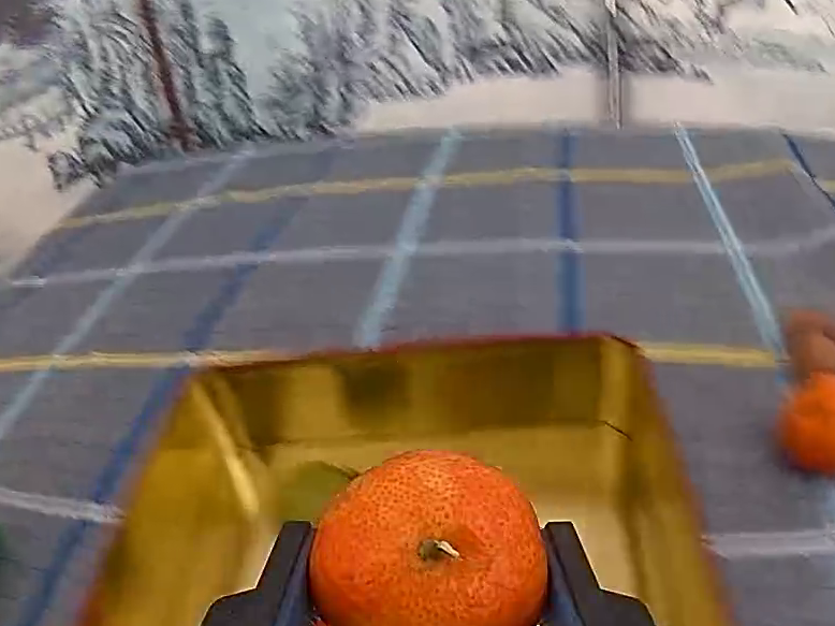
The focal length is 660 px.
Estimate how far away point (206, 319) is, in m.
0.384
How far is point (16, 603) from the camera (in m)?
0.230
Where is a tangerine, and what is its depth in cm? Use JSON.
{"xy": [424, 559], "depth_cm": 9.3}
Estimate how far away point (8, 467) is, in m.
0.299
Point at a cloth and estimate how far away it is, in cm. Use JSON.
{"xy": [657, 255], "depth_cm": 37.8}
